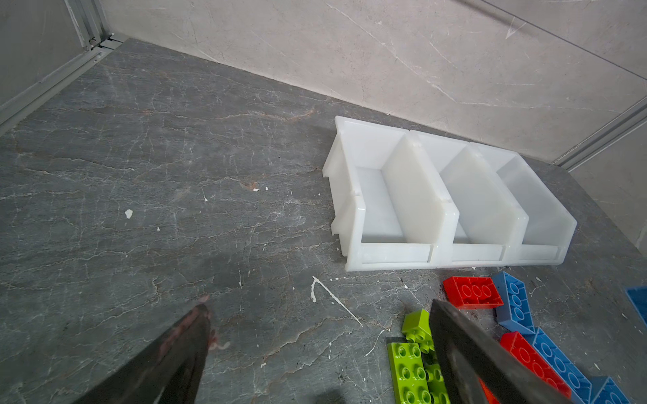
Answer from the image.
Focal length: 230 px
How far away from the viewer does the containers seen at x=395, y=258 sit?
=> 25.4 cm
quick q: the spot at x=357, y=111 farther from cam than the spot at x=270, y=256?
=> Yes
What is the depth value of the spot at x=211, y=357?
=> 18.7 cm
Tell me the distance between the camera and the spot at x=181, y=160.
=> 28.8 cm
